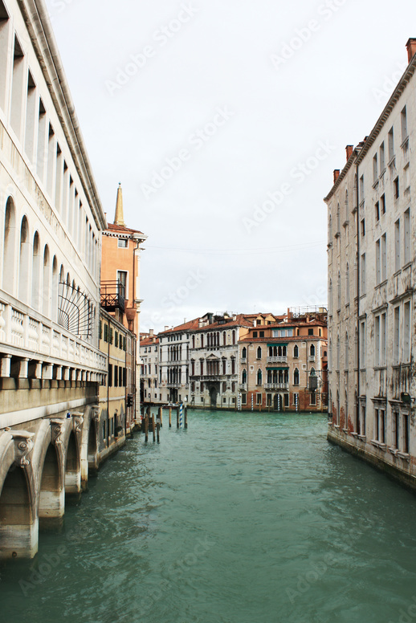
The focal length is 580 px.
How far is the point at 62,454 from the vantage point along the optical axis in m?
12.7

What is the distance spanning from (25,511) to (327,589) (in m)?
5.13

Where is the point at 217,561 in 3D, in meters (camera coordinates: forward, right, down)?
(10.93, 0.18, 4.73)

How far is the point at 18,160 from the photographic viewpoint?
9395 millimetres

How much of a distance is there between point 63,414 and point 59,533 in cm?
258

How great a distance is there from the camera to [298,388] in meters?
57.3

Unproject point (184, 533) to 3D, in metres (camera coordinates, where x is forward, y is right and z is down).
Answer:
(12.86, -0.52, 4.92)

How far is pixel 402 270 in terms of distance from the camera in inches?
681

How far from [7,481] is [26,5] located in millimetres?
7731

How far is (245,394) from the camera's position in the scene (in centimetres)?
6105

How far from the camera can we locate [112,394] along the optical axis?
26416mm

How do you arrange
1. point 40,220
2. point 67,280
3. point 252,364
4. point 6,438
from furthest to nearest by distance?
point 252,364, point 67,280, point 40,220, point 6,438

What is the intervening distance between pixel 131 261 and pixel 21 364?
3014 centimetres

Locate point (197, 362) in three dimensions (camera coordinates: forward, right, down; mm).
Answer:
(68467, -1260, 6021)

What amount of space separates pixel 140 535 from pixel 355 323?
1449 centimetres

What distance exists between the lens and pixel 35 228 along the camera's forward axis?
432 inches

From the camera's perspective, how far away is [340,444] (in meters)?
27.1

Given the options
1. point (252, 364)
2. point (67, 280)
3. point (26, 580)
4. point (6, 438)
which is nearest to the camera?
point (6, 438)

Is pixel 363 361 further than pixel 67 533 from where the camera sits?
Yes

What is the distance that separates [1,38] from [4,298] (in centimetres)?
481

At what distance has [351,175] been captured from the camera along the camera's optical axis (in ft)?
83.0

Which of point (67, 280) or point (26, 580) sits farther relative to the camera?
point (67, 280)

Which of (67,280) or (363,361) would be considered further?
(363,361)
